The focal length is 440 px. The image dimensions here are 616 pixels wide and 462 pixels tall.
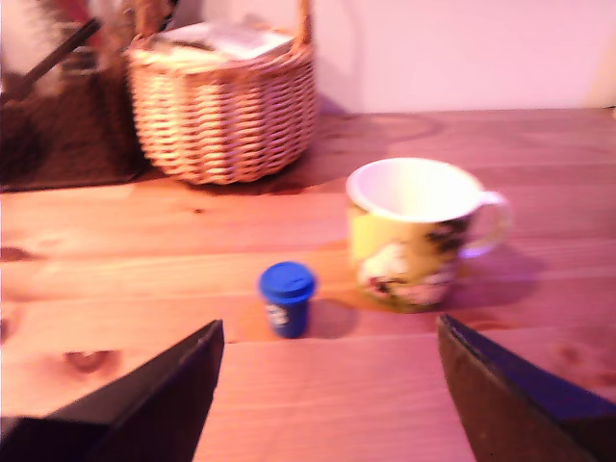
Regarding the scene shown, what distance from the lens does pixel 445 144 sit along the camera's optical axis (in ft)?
1.731

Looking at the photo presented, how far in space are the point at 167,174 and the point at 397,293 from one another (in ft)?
0.963

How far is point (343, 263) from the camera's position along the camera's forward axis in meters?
0.339

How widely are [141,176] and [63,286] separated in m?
0.173

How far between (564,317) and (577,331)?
0.043ft

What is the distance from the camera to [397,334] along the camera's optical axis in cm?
27.9

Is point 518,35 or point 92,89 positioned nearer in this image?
point 92,89

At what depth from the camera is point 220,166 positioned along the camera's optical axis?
40.7 centimetres

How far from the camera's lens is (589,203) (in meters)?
0.414

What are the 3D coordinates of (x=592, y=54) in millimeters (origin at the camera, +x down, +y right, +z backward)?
(-242, 389, -597)

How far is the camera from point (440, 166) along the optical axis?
30.2 cm

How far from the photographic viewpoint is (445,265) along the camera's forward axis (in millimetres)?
271

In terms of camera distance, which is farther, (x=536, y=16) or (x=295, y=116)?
(x=536, y=16)

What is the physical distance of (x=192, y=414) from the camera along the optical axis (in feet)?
0.357

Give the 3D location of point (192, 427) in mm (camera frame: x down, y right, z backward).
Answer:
(49, -28, -109)

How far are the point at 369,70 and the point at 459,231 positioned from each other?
39.7 cm

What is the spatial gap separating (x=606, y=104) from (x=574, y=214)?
352 mm

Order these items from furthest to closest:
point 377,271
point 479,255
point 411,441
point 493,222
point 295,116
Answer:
point 295,116 > point 479,255 > point 493,222 > point 377,271 > point 411,441

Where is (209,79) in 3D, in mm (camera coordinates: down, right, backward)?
(-126, -81, -364)

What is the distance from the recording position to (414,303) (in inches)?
11.40

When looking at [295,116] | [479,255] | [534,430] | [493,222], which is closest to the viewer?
[534,430]

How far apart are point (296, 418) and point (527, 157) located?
1.354 ft
